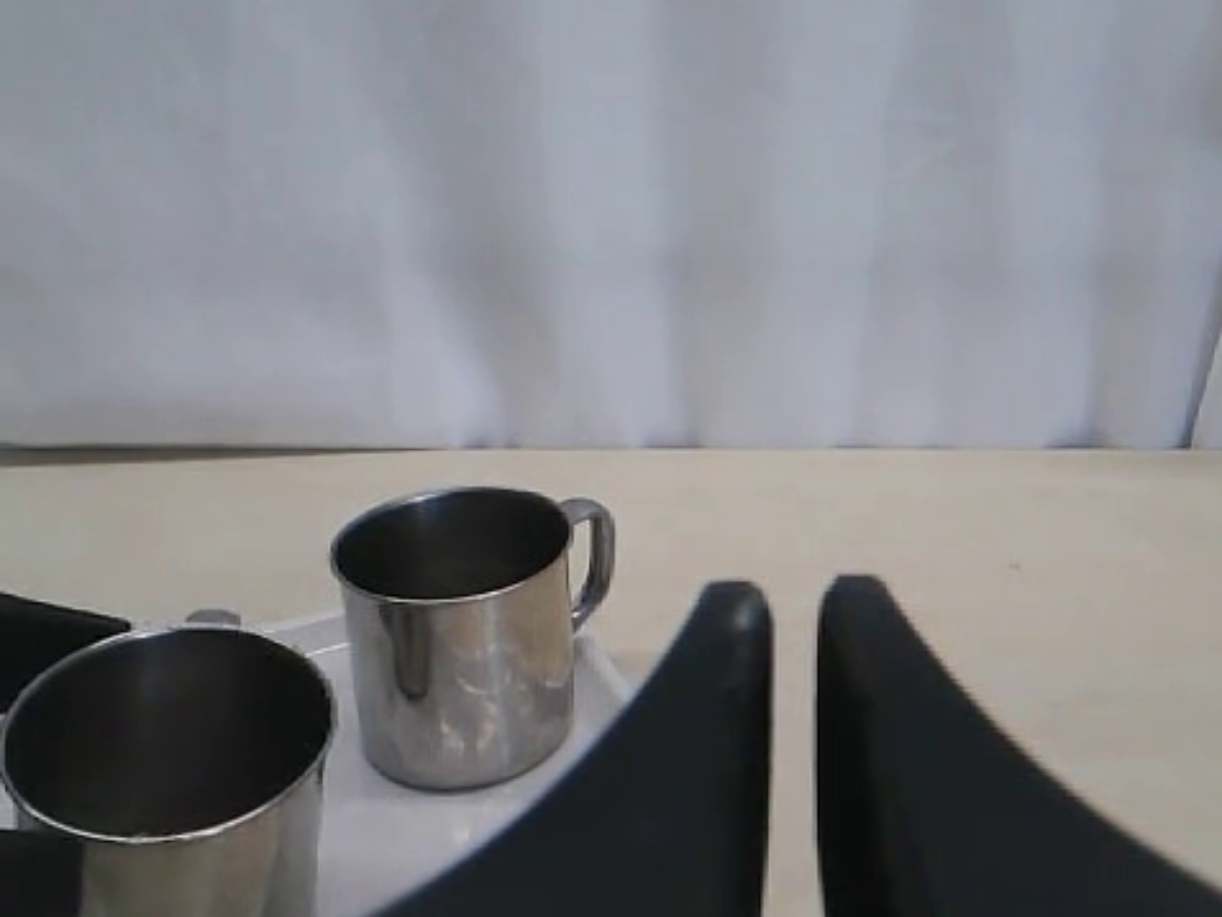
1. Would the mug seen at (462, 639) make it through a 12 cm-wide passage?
yes
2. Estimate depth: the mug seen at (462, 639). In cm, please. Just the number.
41.8
